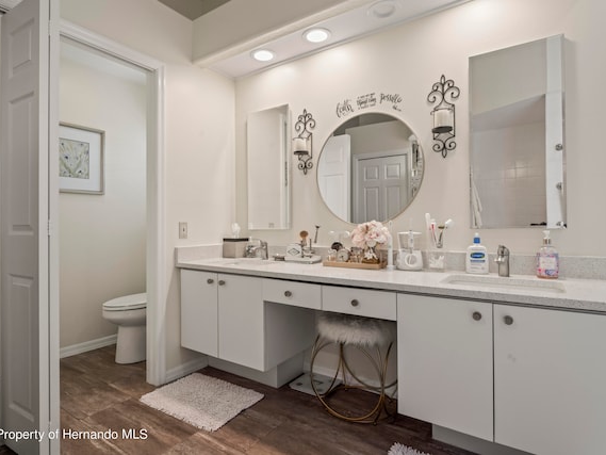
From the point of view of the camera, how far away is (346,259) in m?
2.22

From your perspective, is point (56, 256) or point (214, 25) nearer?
point (56, 256)

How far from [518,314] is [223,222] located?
85.4 inches

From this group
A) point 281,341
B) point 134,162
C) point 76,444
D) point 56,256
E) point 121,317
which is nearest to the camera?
point 56,256

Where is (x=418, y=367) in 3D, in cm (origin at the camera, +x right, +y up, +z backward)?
(53, -64, -159)

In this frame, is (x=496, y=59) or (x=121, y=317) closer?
(x=496, y=59)

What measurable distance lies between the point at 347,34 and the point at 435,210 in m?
1.31

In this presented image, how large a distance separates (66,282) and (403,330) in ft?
9.23

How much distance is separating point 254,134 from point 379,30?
1207 millimetres

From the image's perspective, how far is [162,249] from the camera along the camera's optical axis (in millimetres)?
2410

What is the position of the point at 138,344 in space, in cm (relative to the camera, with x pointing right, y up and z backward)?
(-134, -96, -278)

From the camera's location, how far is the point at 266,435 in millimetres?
1791

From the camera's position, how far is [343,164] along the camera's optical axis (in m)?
2.43

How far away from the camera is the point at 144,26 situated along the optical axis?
2.34 metres

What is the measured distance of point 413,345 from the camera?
1601 mm

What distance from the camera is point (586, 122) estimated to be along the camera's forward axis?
171 centimetres

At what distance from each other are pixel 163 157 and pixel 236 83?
1043 mm

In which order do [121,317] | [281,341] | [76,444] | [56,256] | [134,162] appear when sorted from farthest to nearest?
[134,162], [121,317], [281,341], [76,444], [56,256]

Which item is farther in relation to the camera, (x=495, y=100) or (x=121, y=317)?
(x=121, y=317)

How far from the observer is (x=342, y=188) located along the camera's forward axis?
95.7 inches

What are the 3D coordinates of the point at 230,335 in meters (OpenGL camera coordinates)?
(-0.47, -0.70, -2.23)

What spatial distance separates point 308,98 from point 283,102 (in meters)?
0.23

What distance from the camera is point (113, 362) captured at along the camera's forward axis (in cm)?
277
